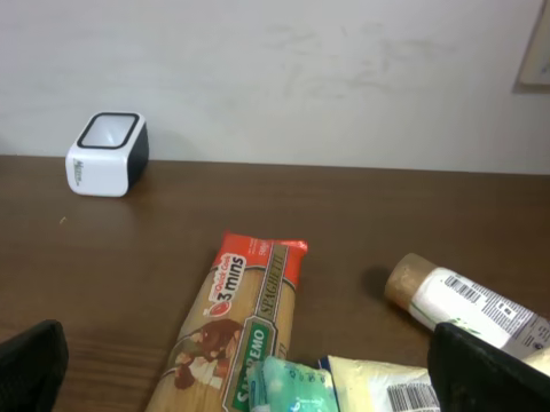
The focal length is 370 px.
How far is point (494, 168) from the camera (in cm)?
59.3
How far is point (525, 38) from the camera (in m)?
0.495
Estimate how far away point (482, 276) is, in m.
0.378
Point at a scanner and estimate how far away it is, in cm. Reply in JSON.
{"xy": [107, 153], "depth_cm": 50.5}
